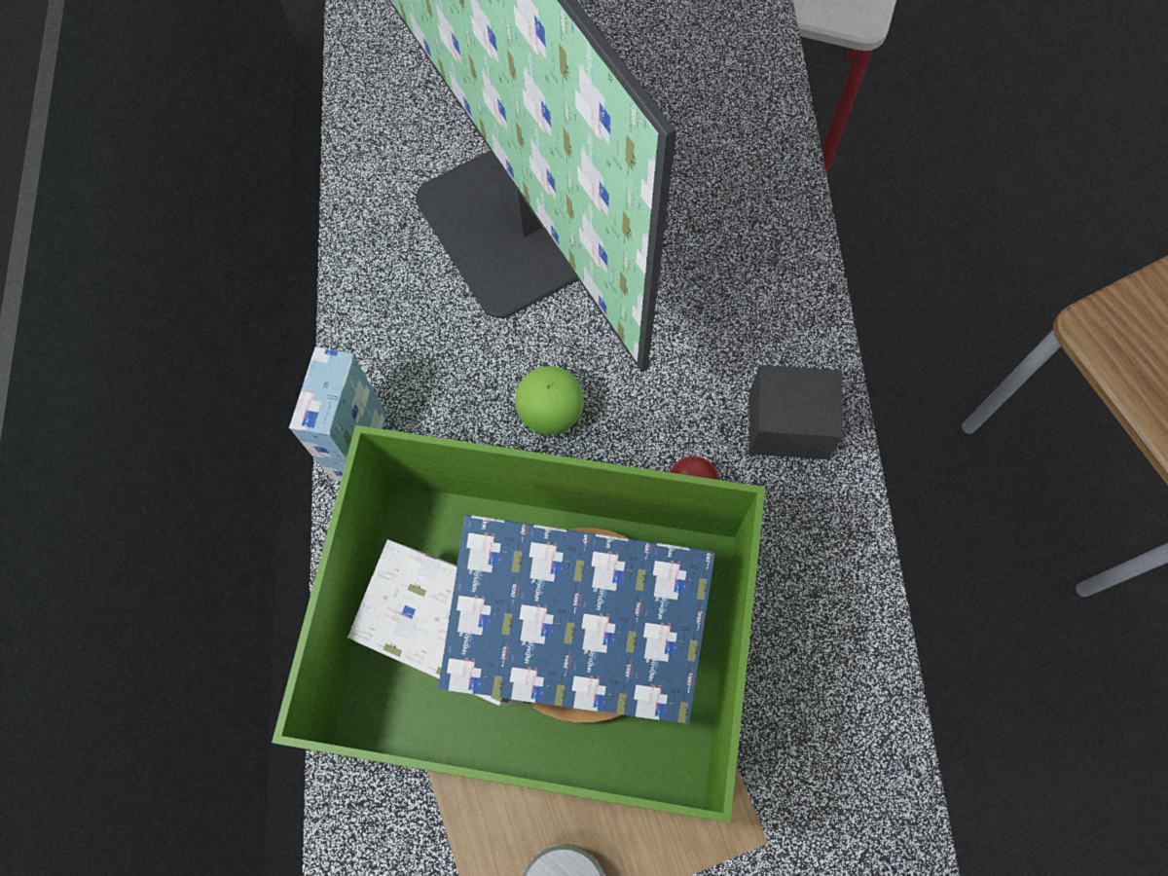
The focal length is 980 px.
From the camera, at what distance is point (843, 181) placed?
7.287ft

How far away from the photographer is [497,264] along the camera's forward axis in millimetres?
1197

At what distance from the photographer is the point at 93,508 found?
1.213 m

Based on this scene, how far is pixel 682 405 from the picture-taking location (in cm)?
113.9

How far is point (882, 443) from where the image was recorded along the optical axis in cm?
199.8

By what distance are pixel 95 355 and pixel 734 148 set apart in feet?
2.827

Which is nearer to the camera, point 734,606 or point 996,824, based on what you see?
point 734,606

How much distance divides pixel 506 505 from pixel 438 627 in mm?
203

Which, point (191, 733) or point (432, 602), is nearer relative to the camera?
point (432, 602)

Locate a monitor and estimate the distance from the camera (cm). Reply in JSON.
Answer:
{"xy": [554, 157], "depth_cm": 88.9}

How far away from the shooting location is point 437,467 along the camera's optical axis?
1.017 meters

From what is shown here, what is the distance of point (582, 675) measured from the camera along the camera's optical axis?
896 mm

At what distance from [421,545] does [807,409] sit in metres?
0.448

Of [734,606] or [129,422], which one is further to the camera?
[129,422]

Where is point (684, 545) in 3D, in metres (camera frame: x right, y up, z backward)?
(0.111, -0.119, -1.077)

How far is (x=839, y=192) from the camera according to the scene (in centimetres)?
221.1

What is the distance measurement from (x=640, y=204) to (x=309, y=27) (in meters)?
1.978

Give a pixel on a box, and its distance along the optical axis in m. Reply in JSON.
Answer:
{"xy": [795, 412], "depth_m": 1.054}

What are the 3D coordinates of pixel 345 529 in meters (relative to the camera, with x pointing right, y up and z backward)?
(-0.232, -0.088, -0.946)
